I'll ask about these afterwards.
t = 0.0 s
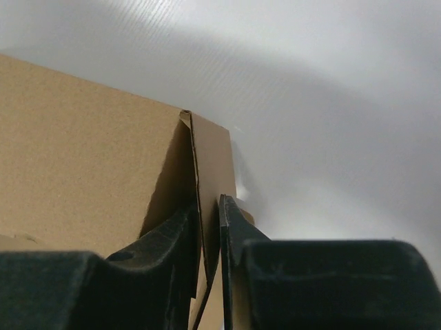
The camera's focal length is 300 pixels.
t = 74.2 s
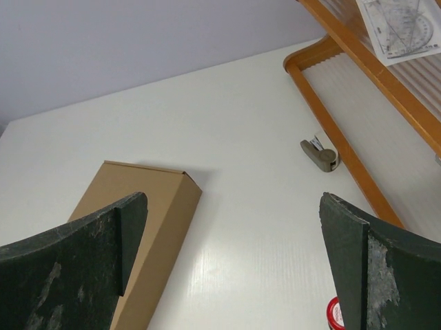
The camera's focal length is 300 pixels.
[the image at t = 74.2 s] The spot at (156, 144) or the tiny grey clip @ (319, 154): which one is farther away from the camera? the spot at (156, 144)
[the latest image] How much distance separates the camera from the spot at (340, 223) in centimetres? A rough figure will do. 11 centimeters
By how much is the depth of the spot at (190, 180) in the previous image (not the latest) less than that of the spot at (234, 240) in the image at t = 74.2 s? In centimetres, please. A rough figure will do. 32 centimeters
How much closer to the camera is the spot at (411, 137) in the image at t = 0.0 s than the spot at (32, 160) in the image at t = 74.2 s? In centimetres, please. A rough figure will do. 45 centimeters
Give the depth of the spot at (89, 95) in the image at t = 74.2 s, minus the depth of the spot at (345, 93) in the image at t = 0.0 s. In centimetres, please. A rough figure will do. 50 centimeters
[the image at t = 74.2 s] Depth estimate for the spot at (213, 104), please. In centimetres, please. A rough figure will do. 63 centimeters
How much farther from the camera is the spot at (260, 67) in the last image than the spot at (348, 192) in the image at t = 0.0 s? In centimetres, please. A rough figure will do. 34 centimeters
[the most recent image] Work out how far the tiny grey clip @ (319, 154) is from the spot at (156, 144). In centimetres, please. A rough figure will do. 33 centimeters
